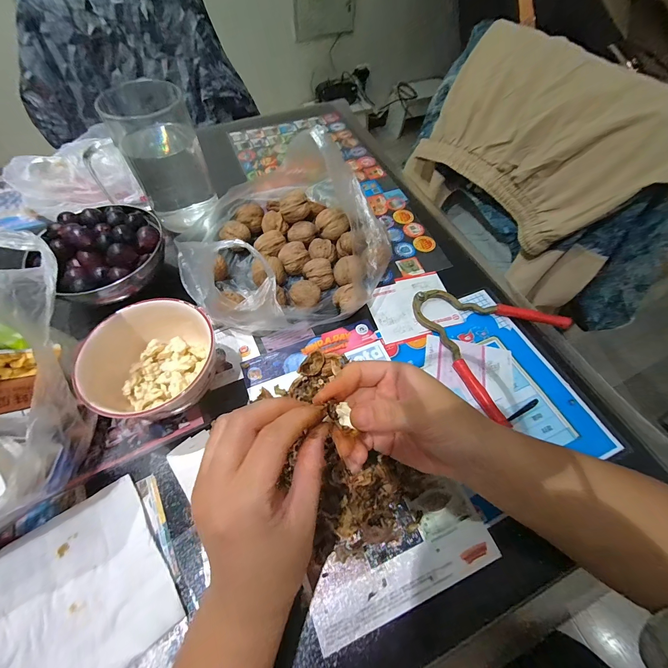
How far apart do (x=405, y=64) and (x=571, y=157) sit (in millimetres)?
1835

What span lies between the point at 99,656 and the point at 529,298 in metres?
0.743

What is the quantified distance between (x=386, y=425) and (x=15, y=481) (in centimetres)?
23.1

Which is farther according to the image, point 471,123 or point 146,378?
point 471,123

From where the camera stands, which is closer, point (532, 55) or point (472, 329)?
point (472, 329)

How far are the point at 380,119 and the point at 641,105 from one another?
1914 mm

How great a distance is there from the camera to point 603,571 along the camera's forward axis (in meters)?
0.220

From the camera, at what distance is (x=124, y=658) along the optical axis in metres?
0.216

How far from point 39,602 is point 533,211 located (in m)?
0.780

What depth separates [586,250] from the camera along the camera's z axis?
1.700 feet

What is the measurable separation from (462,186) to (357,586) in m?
0.708

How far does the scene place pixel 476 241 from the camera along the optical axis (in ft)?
2.270

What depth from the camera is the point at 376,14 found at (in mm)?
1629

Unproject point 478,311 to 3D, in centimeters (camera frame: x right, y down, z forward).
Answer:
(17.2, -2.6, 37.4)

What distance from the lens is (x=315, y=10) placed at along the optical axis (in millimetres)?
1493

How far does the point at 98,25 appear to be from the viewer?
2.505 feet

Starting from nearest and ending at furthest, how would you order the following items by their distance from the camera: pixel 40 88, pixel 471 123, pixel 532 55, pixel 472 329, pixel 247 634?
pixel 247 634
pixel 472 329
pixel 532 55
pixel 471 123
pixel 40 88

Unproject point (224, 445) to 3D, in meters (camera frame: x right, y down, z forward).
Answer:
(-0.055, 0.056, 0.157)

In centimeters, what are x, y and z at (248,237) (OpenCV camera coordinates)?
(-11.3, -12.7, 41.3)

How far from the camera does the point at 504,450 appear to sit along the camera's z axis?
0.663ft

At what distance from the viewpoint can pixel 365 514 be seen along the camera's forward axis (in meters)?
0.251

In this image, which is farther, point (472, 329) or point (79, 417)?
point (472, 329)

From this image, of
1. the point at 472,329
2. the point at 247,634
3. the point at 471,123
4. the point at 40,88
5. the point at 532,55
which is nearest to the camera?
the point at 247,634
